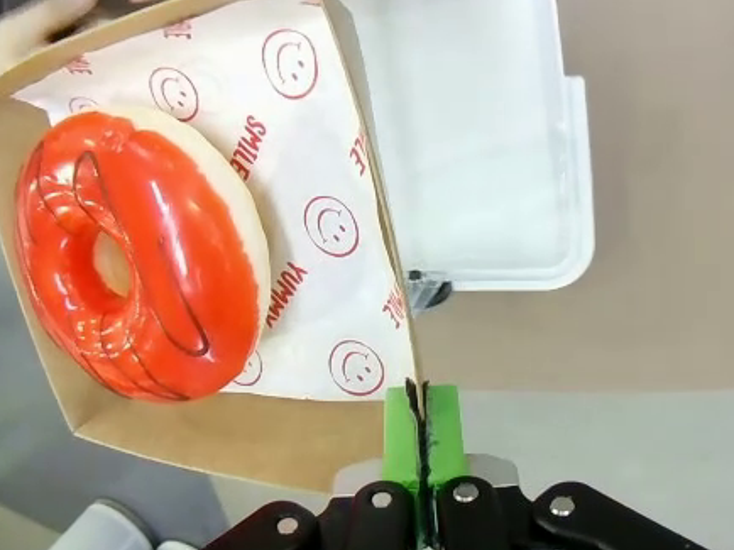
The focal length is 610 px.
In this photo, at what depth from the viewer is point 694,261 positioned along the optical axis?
494mm

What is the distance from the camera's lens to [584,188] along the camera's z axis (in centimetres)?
47.8

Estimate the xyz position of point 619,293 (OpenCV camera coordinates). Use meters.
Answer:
(0.227, 0.018, 0.520)

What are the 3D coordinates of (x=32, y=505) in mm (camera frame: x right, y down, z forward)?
(-1513, 1065, 2381)

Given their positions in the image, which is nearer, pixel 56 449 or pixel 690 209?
pixel 690 209

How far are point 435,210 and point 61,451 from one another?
85.82 inches

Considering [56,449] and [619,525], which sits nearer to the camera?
[619,525]

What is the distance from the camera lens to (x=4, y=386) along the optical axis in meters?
2.089

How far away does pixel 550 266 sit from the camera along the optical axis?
508mm

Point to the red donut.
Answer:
[141,256]

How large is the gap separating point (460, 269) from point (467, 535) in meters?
0.429

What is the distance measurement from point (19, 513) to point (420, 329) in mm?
2775

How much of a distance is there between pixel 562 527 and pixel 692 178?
46.0cm

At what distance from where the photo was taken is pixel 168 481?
203.7 centimetres

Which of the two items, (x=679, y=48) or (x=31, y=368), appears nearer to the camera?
(x=679, y=48)

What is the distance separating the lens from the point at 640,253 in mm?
502

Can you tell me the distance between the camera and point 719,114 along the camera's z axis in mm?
442

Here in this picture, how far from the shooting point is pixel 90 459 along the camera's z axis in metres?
2.106
